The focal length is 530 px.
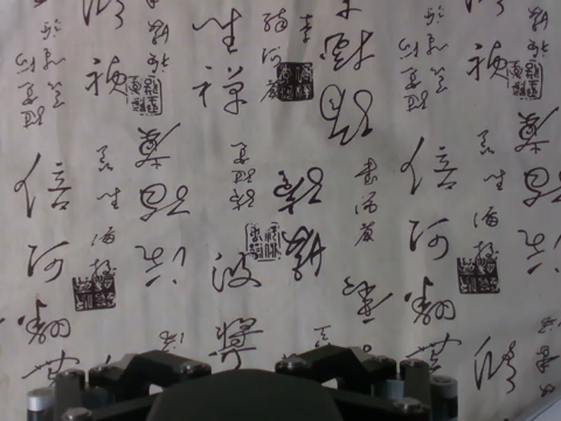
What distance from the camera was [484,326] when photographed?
0.43 meters

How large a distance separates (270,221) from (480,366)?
0.20 m

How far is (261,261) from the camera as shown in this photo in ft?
1.38

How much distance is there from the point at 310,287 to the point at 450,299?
112mm

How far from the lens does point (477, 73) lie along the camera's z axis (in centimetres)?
43.2

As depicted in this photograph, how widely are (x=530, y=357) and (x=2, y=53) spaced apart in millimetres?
484

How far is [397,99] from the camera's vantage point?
0.43 metres

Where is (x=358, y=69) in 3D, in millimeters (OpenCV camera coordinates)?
(62, -112, 424)

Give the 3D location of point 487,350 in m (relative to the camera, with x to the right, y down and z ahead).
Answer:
(0.166, 0.112, 0.436)

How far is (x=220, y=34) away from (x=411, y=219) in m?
0.21

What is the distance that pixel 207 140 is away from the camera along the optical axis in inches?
16.38

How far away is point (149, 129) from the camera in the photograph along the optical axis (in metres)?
0.41

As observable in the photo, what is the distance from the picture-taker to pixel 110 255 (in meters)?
0.41

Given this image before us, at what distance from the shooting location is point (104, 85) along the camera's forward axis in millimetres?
411

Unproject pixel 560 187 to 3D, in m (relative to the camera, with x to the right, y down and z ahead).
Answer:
(0.224, -0.018, 0.438)

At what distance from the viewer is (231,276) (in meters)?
0.42

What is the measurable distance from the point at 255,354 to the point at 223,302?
0.05 meters

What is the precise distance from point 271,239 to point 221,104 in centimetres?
11.4
